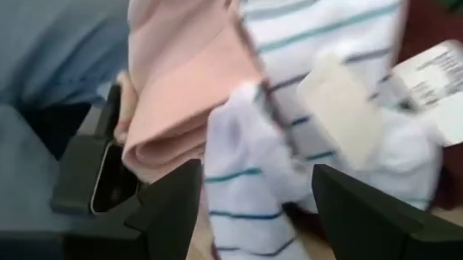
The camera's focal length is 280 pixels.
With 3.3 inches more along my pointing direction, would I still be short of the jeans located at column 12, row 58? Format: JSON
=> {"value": true}
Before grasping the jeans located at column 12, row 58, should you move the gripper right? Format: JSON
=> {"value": false}
